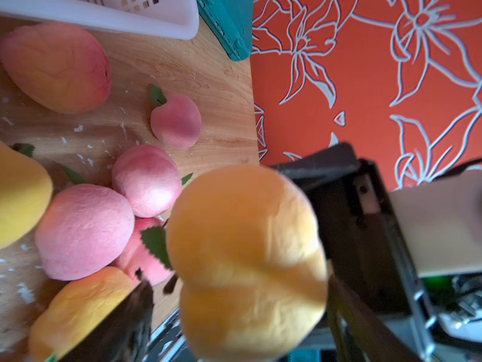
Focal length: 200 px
Prompt: Please say distance from gripper finger tip until the pink peach at [52, 57]. Tell me briefly.
Response: approx 20.3cm

Prompt: Tell me if the green leaf at [157, 96] is further right than the fingers. (Y/N)
Response: N

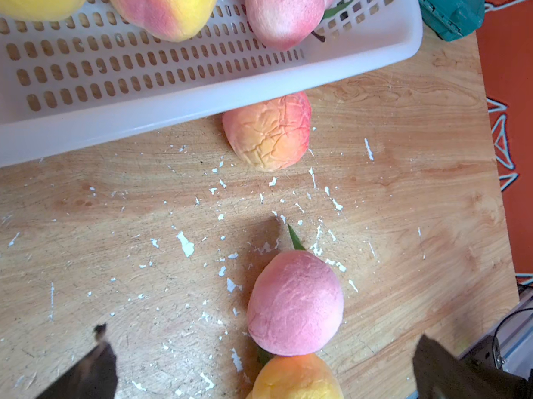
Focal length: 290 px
Prompt: Please say distance from gripper finger tip until the orange-pink peach at [266, 128]. Tell me briefly.
Response: approx 15.5cm

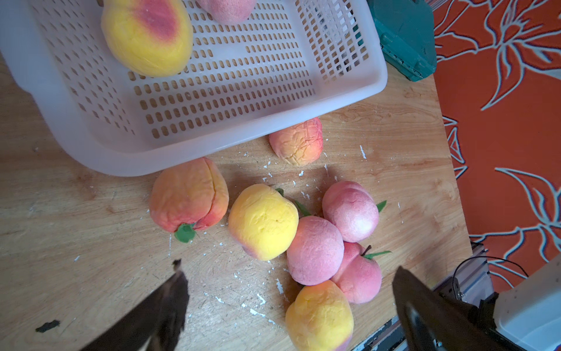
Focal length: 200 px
Prompt: Please say distance from gripper finger tip until the orange peach at [297, 143]. Tell me briefly.
Response: approx 17.1cm

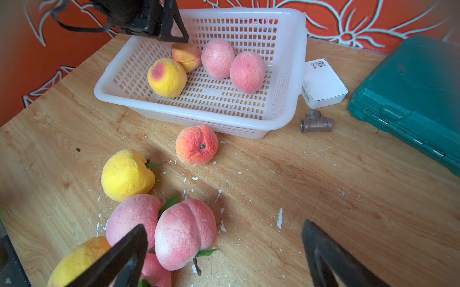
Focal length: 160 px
Prompt: Please say distance from gripper finger tip until the orange peach at [197, 145]. Tell me briefly.
Response: approx 17.4cm

